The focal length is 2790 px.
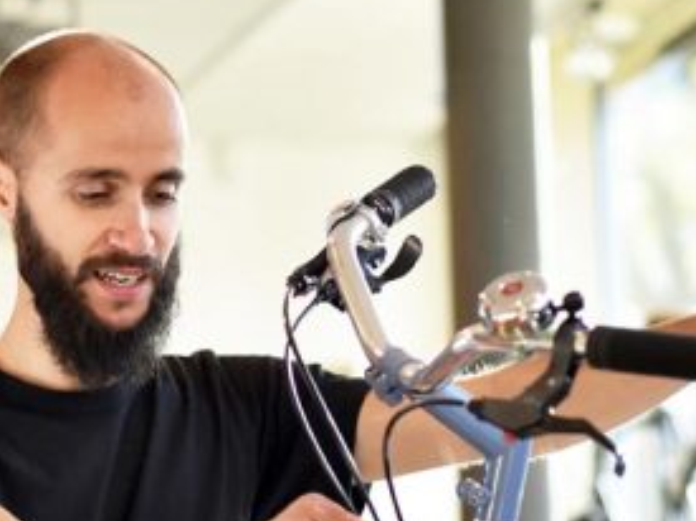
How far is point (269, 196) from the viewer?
931 centimetres

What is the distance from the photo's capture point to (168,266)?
240cm

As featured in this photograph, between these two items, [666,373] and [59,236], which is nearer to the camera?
[666,373]

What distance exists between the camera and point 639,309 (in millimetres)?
8251

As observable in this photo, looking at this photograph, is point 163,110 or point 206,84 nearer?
point 163,110

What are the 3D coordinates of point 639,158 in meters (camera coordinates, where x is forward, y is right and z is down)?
(8.22, 0.85, -0.30)

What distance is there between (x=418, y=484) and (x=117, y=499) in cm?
586

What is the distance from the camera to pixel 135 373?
2378 millimetres

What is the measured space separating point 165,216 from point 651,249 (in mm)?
5851

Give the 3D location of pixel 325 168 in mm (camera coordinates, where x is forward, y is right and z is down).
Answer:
(9395, -77, -310)

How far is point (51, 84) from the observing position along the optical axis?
7.94 ft

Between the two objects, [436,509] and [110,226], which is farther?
[436,509]

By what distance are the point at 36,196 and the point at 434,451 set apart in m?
0.41

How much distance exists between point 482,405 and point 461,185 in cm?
348

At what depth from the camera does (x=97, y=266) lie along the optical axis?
91.5 inches

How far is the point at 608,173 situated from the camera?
8384mm

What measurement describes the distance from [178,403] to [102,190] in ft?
0.69

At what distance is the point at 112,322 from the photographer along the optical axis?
2332mm

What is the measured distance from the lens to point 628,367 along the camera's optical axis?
5.24 feet

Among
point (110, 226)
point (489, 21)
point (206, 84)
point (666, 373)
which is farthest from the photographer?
point (206, 84)

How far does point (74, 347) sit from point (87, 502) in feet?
0.44

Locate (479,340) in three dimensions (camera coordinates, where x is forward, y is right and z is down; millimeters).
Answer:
(1781, 83, 51)

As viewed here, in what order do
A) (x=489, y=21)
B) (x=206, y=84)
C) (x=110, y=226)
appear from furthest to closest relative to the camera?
(x=206, y=84)
(x=489, y=21)
(x=110, y=226)
